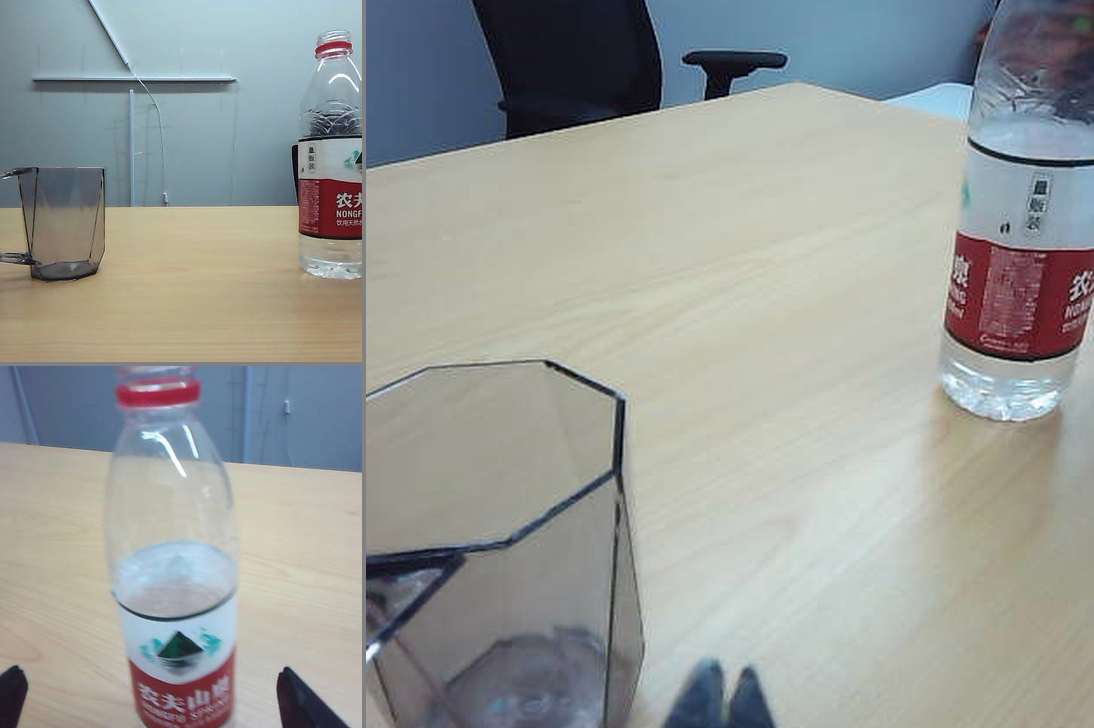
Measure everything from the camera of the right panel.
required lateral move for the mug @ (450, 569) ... left
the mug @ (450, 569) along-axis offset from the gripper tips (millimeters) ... 56
